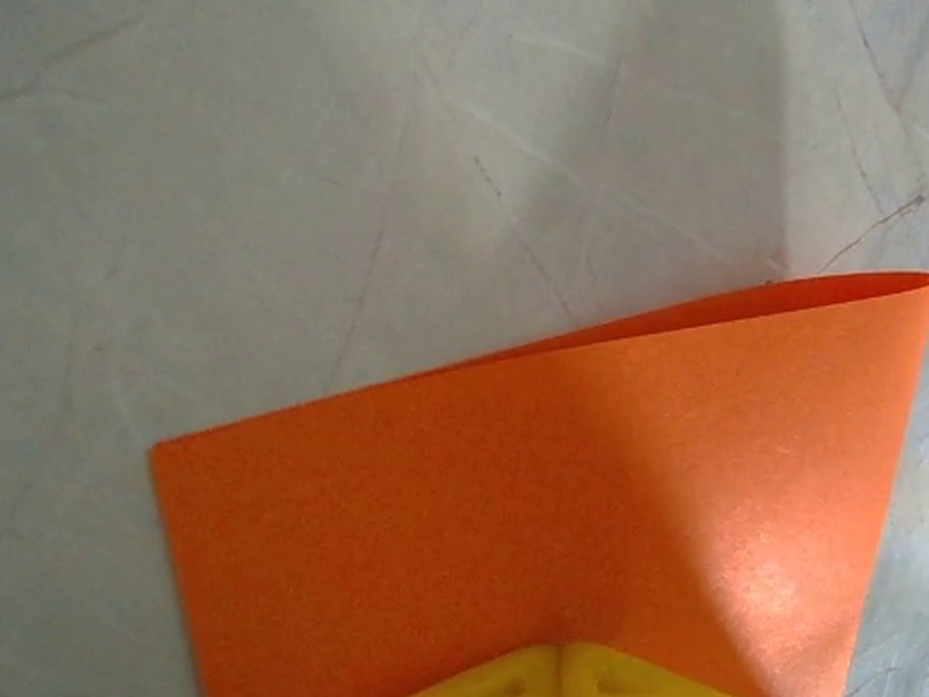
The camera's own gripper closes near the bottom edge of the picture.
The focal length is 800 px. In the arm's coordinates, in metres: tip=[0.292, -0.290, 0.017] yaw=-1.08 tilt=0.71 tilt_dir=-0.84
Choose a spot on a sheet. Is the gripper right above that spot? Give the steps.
Sheet: pixel (522, 486)
Where the gripper would land: (549, 682)
Gap right in the image ~ -0.006 m
Gap up in the image ~ 0.028 m
Image right, in the arm's axes = (cos(yaw), sin(yaw)) = (cos(-1.08), sin(-1.08)) = (0.471, -0.882)
Image up, in the arm's axes = (-sin(yaw), cos(yaw)) = (0.882, 0.471)
Move = gap right * image right + gap up * image up = -0.006 * (0.471, -0.882) + 0.028 * (0.882, 0.471) = (0.022, 0.018) m
New position = tip + move = (0.292, -0.290) + (0.022, 0.018) = (0.314, -0.272) m
Length of the move = sqrt(0.022**2 + 0.018**2) = 0.028 m
Lined up (within 0.02 m)? 0.028 >= 0.02, so no
